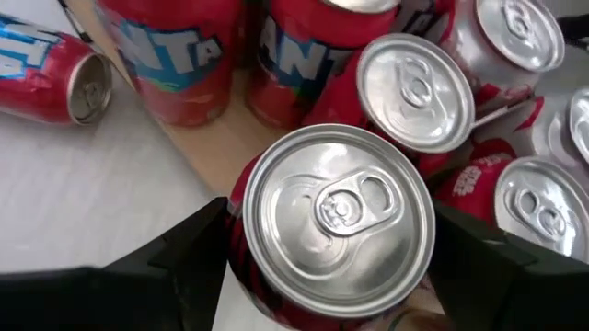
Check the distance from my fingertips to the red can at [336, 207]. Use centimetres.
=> roughly 2.7 centimetres
